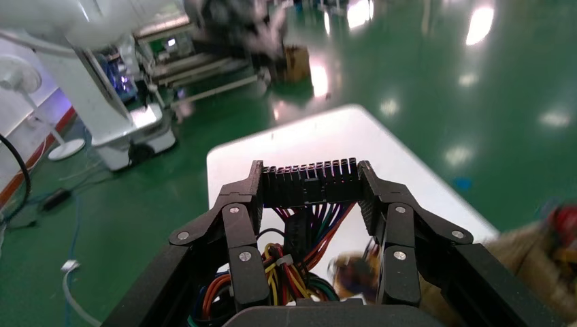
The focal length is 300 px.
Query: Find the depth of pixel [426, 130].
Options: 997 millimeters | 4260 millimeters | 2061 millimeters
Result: 2061 millimeters
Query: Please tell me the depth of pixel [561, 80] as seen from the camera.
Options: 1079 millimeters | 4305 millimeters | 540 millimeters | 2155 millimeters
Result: 2155 millimeters
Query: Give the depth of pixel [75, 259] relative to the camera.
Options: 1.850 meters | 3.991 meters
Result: 1.850 meters
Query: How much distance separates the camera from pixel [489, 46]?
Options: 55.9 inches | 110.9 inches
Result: 110.9 inches
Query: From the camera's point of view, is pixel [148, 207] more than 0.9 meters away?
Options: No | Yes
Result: Yes
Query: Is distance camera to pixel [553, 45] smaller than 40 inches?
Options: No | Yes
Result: No
